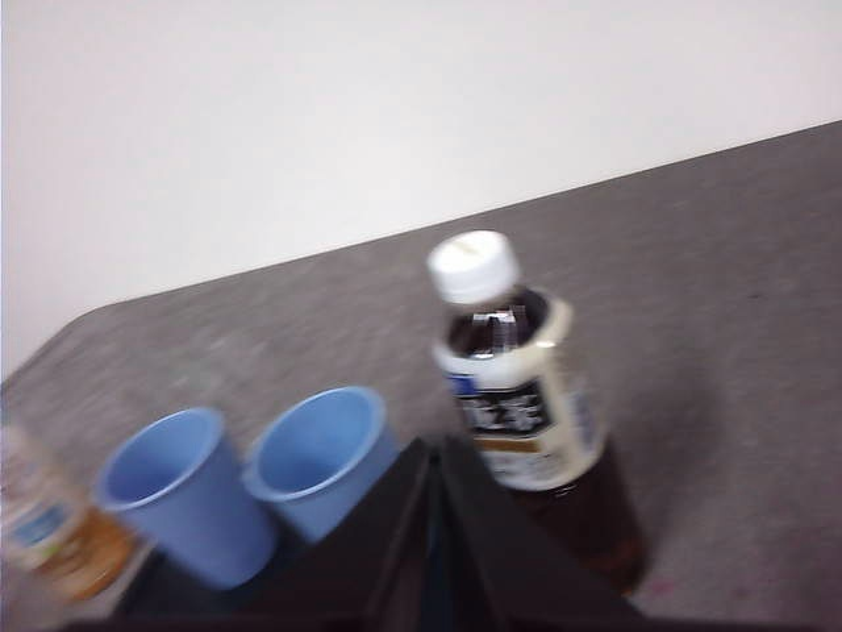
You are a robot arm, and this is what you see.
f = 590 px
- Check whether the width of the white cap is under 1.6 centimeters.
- No.
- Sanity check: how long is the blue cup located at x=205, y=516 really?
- close to 12.2 centimeters
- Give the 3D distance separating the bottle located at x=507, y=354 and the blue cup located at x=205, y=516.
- Roughly 23.9 centimeters.
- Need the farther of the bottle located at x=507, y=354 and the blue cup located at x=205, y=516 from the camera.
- The blue cup is the more distant one.
